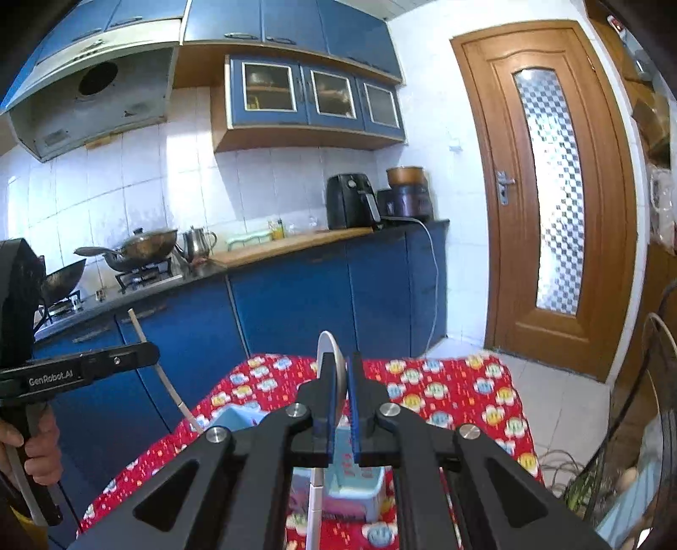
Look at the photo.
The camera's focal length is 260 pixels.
1. Find the depth of the surface at (194, 354). Measure in cm. Number only.
69.8
2. From the surface at (202, 309), how far is the surface at (194, 354) in cm? Number only.
14.8
3. Compute the depth of the surface at (362, 117) in camera coordinates. Measure in cm. Number only.
116.8
4. Give the depth of the surface at (202, 309) relative to the camera. Measure in cm. Number only.
69.9
5. What is the direct line distance between the surface at (314, 355) and the surface at (236, 94) in cm? Number only.
113.0
6. Depth ordering question: the surface at (209, 241) in front of the surface at (236, 94) relative to the camera? Reply YES or NO.
NO
7. How far into the scene is the surface at (314, 355), counting from the camera in cm? Number only.
98.9
